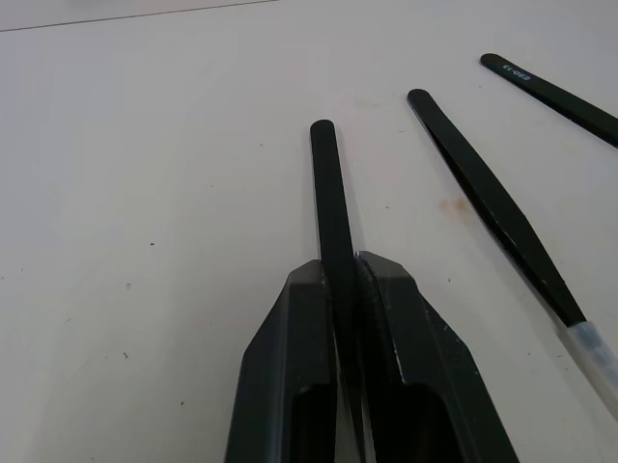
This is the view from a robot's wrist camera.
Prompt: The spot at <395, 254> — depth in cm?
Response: 10.3

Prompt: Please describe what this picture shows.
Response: A dark gripper is positioned around a slender black tool on a pale, lightly speckled surface, with two similar black tools lying to the right.

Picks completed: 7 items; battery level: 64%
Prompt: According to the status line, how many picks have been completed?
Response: The status line reports that 7 items have been picked.

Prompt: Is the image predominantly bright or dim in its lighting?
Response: Moderately lit, slightly dim

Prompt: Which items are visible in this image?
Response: Black tweezers, dark gripper jaws, pale tabletop

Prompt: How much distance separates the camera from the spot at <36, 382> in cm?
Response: 8.7

